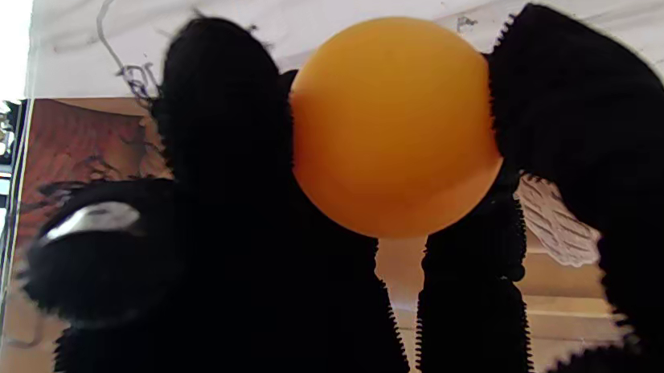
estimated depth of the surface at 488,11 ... 23 cm
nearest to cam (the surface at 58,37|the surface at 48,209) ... The surface at 58,37
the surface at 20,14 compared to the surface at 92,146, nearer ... The surface at 20,14
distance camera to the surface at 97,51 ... 30 cm
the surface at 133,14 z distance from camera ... 24 cm
